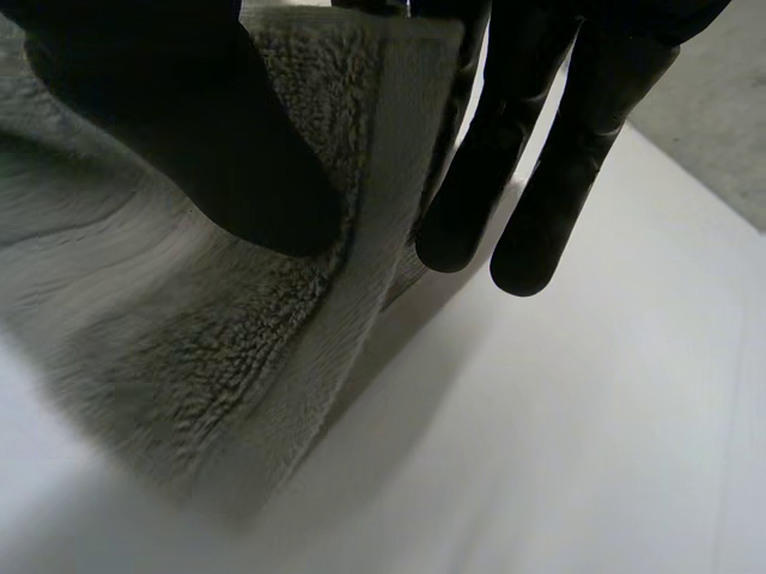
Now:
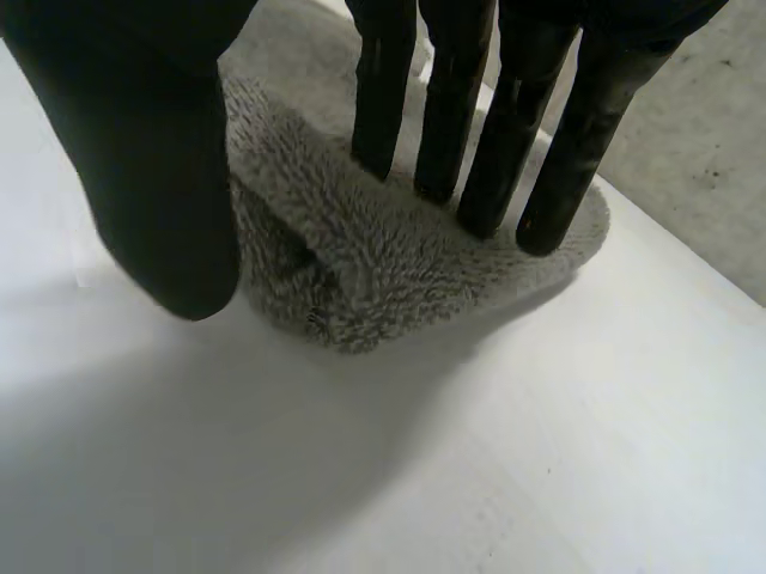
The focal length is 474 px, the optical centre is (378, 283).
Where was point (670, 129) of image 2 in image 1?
out of view
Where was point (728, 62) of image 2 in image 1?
out of view
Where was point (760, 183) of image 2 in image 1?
out of view
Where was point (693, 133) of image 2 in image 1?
out of view
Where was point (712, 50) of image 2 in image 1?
out of view
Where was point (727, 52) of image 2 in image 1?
out of view
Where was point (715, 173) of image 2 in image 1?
out of view
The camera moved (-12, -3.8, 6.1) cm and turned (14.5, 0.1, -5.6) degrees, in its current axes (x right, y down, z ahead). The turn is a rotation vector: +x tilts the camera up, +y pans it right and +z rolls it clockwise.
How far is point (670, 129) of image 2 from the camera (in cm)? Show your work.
Match in image 1: out of view, so can't triangulate
Estimated depth ~ 54.7 cm
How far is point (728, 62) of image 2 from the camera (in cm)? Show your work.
Match in image 1: out of view, so can't triangulate
Estimated depth ~ 50.4 cm
